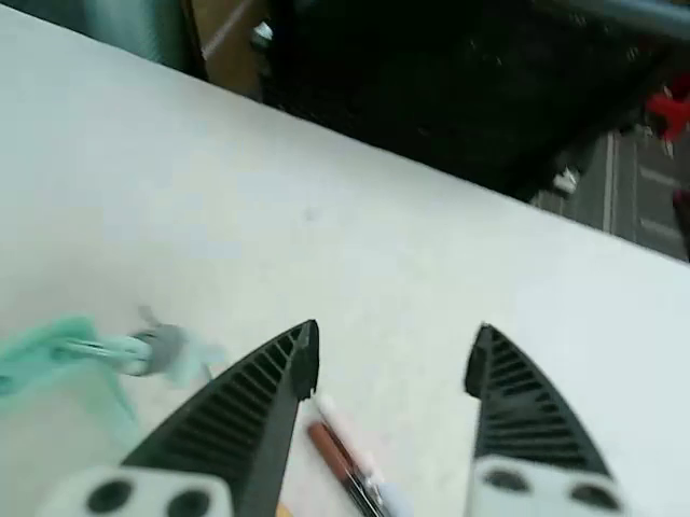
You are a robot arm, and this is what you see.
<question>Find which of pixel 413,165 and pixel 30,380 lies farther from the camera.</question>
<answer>Pixel 413,165.</answer>
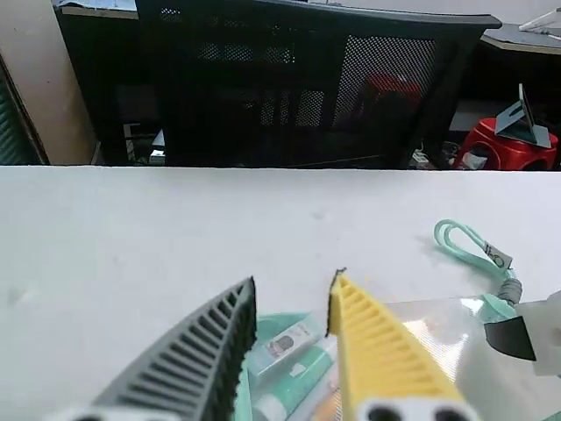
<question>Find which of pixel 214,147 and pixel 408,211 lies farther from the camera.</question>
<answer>Pixel 214,147.</answer>
